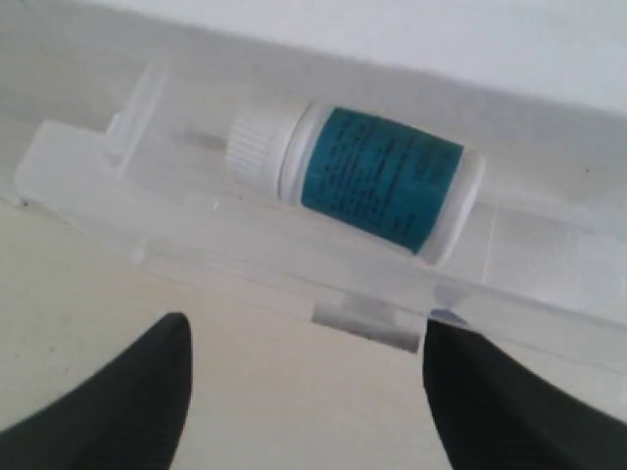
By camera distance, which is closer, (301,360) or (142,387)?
(142,387)

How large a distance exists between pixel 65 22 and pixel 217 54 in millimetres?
38

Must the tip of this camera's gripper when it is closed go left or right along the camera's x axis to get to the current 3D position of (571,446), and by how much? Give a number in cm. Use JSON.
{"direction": "right", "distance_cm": 3.4}

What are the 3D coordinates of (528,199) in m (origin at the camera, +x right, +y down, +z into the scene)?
(0.069, -0.005, 0.155)

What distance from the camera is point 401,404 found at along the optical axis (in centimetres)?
29.4

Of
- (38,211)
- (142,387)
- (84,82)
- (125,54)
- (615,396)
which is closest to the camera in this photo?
(142,387)

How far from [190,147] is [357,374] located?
191 millimetres

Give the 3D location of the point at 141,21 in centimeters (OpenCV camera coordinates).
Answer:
(-3.7, -4.2, 10.6)

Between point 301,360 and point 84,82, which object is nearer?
point 84,82

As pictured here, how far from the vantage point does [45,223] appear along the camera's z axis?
34.7cm

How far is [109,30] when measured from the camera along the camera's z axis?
4.38 inches

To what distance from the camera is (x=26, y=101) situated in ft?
0.61

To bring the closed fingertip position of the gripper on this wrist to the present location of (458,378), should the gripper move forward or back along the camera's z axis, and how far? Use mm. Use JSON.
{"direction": "back", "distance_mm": 24}

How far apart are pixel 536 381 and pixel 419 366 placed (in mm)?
231

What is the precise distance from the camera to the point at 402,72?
97 millimetres

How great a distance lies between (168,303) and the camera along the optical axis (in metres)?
0.33

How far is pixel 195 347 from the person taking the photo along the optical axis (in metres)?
0.31

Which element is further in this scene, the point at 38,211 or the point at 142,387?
the point at 38,211

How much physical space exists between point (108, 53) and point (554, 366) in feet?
0.97

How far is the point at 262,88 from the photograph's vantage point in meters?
0.11

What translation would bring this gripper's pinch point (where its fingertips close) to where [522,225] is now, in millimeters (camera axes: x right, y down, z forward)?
(73, -28, 47)

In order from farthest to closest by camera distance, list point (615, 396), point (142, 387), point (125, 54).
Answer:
point (615, 396) > point (125, 54) > point (142, 387)

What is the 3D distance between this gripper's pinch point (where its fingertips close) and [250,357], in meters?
0.20

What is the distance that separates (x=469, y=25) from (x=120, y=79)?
99mm

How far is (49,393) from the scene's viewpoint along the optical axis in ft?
1.01

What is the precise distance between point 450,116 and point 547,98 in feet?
0.06

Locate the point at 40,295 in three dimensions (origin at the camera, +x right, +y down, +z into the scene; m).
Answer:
(-0.184, 0.055, 0.330)
